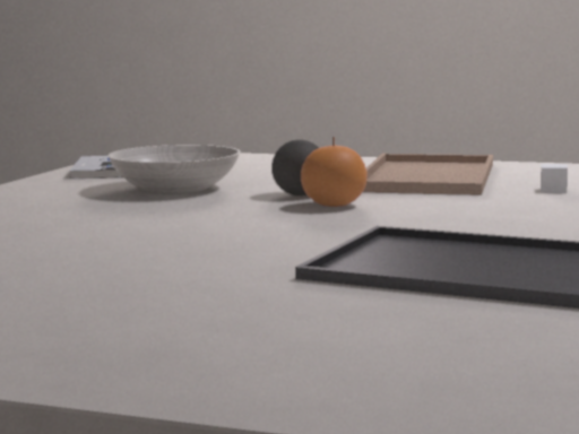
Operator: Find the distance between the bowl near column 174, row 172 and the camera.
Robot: 128.2cm.
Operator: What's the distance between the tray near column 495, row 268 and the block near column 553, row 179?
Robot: 40.2cm.
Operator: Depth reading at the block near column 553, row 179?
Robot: 128.7cm.
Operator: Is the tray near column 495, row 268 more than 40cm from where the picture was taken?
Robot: Yes.
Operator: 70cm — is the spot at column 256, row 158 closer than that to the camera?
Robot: No.
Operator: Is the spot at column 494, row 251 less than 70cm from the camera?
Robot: No.
